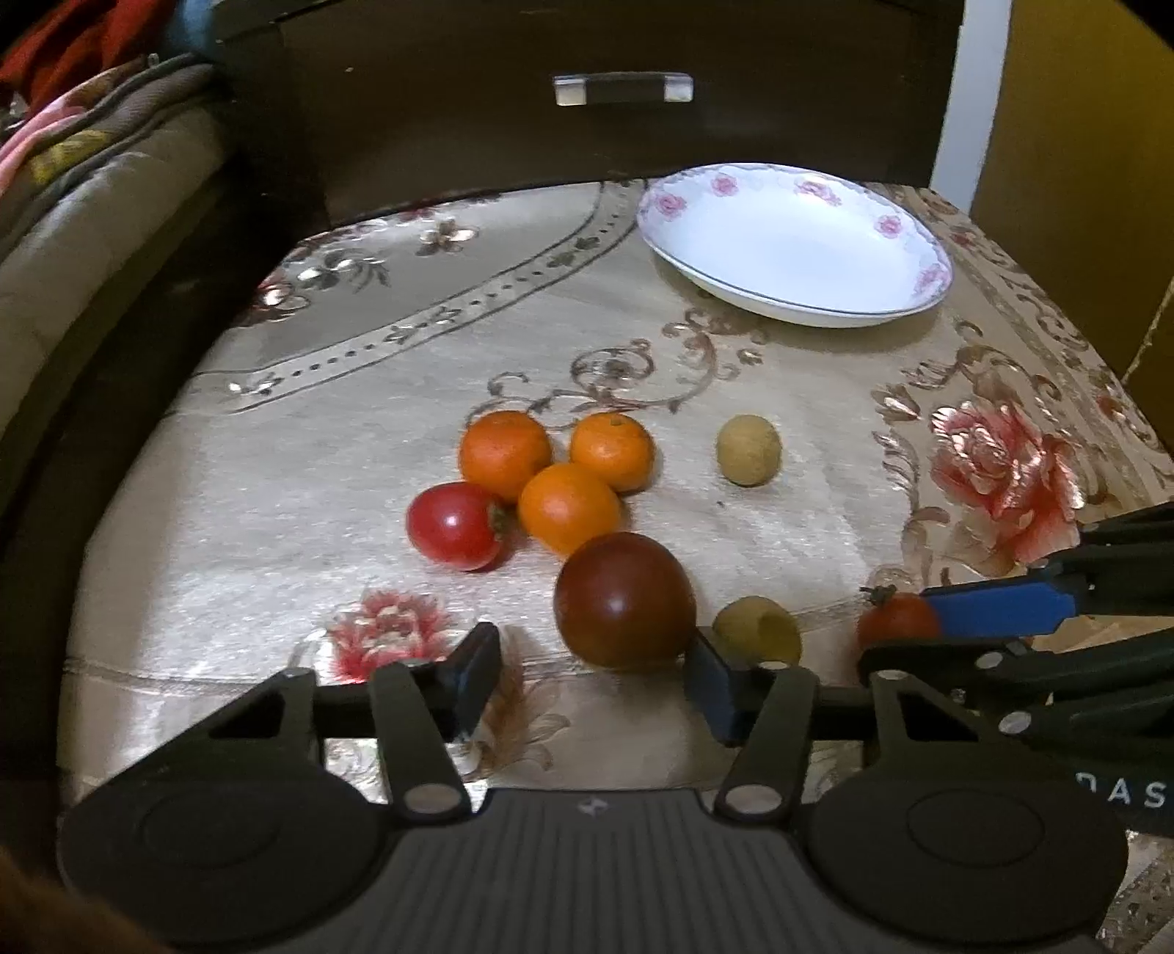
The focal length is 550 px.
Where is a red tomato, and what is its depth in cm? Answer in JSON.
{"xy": [454, 521], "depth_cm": 16.9}
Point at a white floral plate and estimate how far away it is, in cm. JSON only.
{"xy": [789, 243], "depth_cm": 29.0}
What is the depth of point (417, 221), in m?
0.332
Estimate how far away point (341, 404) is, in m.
0.235
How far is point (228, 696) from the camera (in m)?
0.153
